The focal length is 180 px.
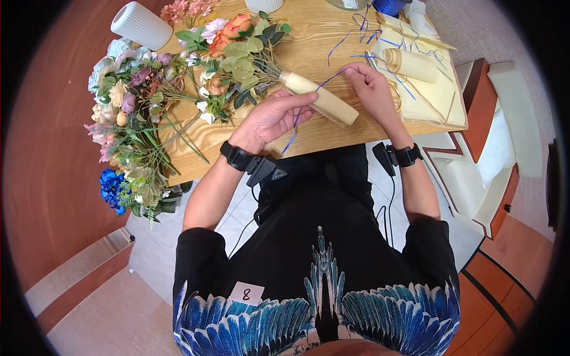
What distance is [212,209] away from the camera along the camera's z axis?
315 millimetres

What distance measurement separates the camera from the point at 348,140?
35.7 cm

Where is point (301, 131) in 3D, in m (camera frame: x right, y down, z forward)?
(0.040, -0.110, 0.362)

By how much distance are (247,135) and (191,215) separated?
0.180m

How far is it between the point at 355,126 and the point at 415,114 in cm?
16.8

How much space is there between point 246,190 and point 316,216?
2.603ft

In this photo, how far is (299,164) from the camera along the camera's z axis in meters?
0.521

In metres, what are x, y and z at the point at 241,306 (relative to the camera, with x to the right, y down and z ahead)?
(-0.047, 0.144, 0.177)

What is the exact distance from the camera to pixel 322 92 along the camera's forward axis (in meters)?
0.269

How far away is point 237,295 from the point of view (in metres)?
0.189

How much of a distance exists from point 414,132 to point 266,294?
44.4cm

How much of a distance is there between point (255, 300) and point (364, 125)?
0.375 metres

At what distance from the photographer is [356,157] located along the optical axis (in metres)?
0.494

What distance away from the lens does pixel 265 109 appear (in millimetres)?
272

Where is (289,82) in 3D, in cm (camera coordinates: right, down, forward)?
(1.4, -17.5, 27.4)

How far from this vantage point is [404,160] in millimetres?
273

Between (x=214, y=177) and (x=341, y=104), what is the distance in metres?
0.248

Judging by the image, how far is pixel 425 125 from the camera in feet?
1.065
